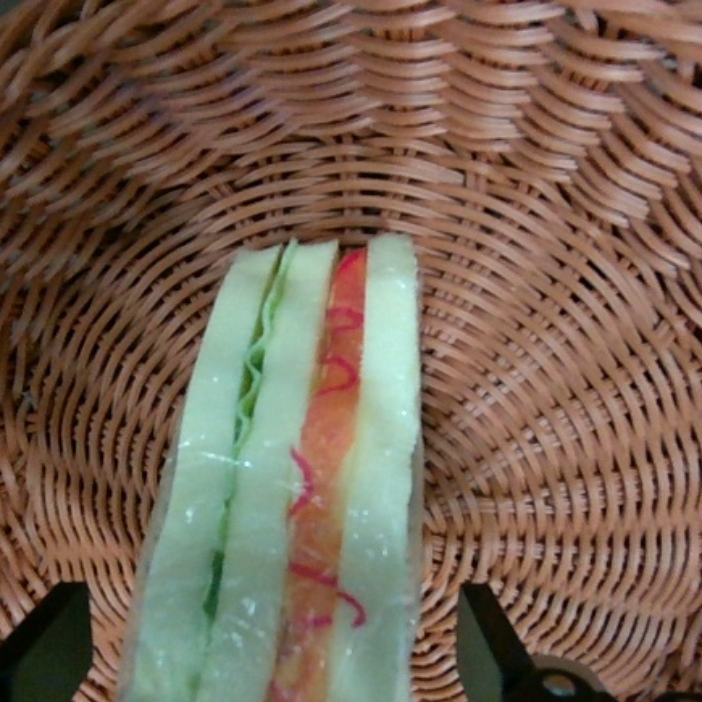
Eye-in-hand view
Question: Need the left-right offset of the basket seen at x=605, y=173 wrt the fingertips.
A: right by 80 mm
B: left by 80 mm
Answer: A

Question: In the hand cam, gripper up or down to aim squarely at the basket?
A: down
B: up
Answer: B

